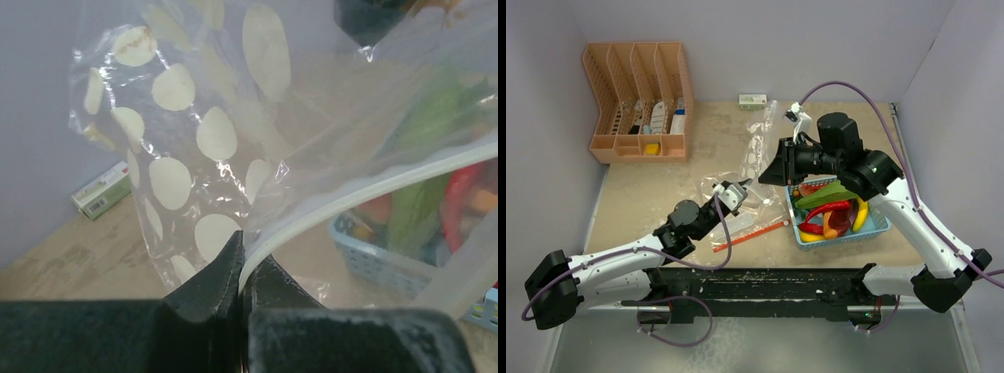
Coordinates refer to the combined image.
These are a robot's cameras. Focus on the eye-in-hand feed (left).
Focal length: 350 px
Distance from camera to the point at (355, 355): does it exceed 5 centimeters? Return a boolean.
False
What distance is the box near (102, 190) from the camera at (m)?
0.618 meters.
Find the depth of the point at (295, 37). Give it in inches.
6.9 inches.
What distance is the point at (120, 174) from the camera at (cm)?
64.1 centimeters.
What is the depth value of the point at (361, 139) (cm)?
17.6 centimeters.
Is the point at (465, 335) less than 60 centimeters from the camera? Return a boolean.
True
